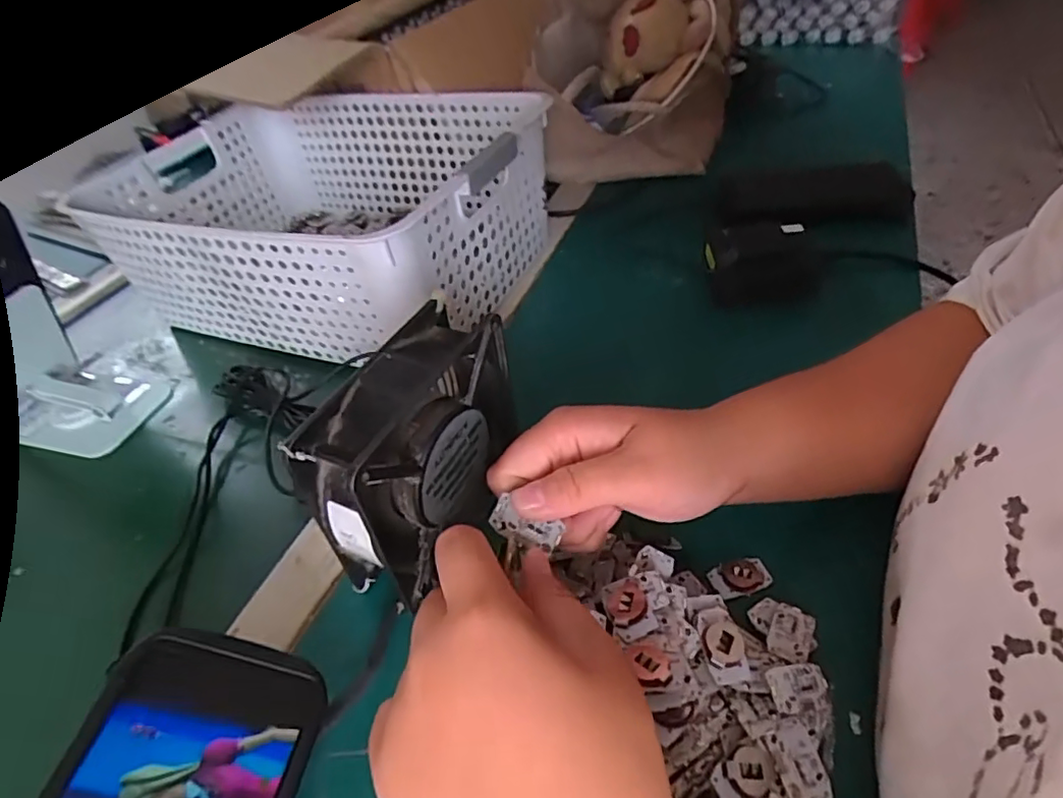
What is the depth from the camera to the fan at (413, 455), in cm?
31.8
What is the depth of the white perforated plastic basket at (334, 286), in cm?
53.5
